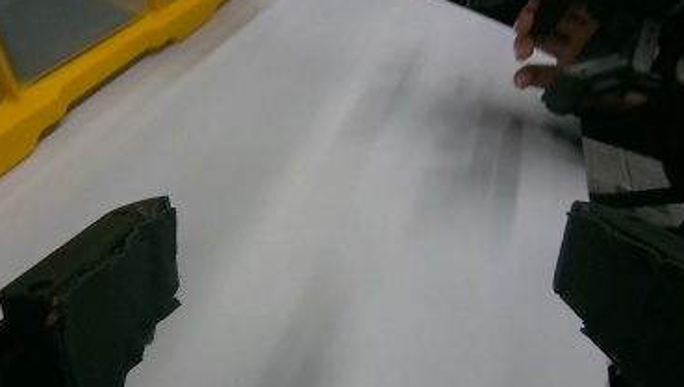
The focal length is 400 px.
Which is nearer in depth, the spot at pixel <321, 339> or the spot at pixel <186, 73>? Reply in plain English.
Looking at the spot at pixel <321, 339> and the spot at pixel <186, 73>, the camera sits closer to the spot at pixel <321, 339>.
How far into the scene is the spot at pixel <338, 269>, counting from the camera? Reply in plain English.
In this image, the depth of the spot at pixel <338, 269> is roughly 22.6 cm.
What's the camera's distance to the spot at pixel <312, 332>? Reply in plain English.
Judging by eye, the spot at pixel <312, 332> is 19.9 cm from the camera.
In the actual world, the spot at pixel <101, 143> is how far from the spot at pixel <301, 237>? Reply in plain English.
The spot at pixel <301, 237> lies at a distance from the spot at pixel <101, 143> of about 13.1 cm.
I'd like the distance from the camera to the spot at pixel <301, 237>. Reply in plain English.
The estimated depth of the spot at pixel <301, 237> from the camera is 23.1 cm.
